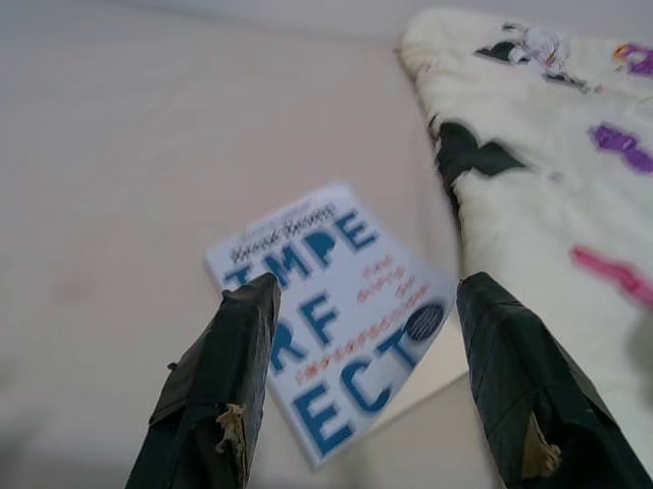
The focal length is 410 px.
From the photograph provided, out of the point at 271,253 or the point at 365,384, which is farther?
the point at 271,253

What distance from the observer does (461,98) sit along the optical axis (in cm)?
54.9

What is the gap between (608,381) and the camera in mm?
244

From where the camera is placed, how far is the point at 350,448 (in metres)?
0.248

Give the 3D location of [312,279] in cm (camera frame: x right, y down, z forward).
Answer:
(-1.2, 3.1, 32.3)

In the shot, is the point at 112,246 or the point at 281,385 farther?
the point at 112,246

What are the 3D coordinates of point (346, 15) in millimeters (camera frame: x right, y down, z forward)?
(38, -466, 846)

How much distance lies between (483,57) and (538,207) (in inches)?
16.49

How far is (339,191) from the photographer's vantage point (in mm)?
379

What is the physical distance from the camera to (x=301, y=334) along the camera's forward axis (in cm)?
29.1

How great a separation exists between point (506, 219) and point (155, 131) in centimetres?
40.5

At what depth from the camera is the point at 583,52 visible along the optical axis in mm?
770

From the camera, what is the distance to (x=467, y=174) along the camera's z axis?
1.385 feet

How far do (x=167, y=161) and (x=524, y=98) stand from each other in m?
0.472

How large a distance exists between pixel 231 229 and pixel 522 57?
65.0 centimetres

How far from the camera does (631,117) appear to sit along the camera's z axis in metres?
0.596

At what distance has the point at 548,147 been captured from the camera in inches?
18.66

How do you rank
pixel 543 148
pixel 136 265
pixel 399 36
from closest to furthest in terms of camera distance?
pixel 136 265
pixel 543 148
pixel 399 36

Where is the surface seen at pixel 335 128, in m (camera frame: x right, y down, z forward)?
(0.010, -0.147, 0.542)

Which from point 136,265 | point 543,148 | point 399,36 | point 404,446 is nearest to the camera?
point 404,446

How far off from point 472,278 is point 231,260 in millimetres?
267

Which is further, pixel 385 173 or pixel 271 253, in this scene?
pixel 385 173

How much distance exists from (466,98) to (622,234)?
0.266m
